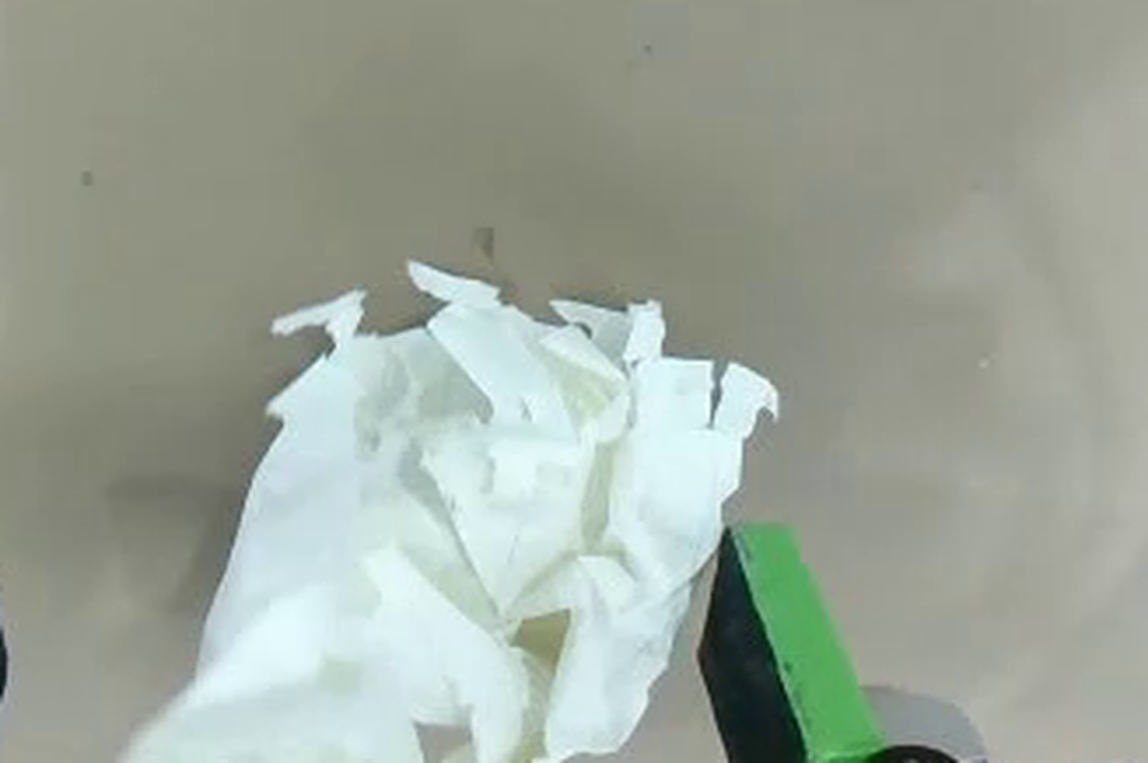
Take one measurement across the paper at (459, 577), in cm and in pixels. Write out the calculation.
Actual size ≈ 4.9 cm
Edges: (250, 487), (661, 664)
Size in pixels = √((661 - 250)² + (664 - 487)²) = 447 px
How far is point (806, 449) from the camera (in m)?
0.151
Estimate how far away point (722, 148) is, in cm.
13.0
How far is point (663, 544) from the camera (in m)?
0.128
